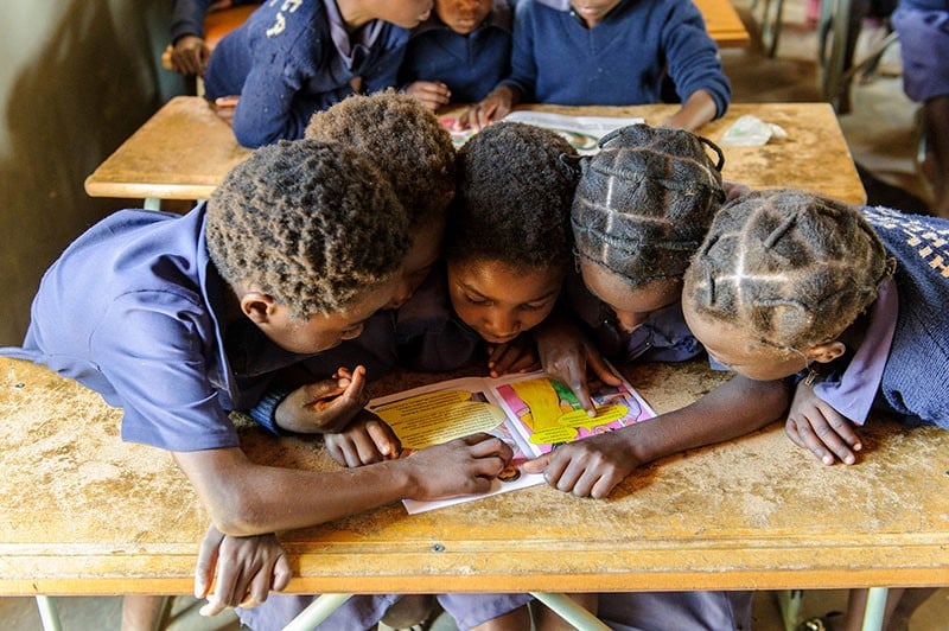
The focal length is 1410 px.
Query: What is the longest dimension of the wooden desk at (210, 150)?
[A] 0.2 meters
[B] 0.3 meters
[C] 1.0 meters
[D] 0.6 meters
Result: [C]
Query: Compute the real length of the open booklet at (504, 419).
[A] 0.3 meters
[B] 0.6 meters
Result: [A]
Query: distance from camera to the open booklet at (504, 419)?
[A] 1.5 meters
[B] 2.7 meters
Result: [A]
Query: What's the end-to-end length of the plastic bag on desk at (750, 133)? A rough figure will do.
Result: 0.1 meters.
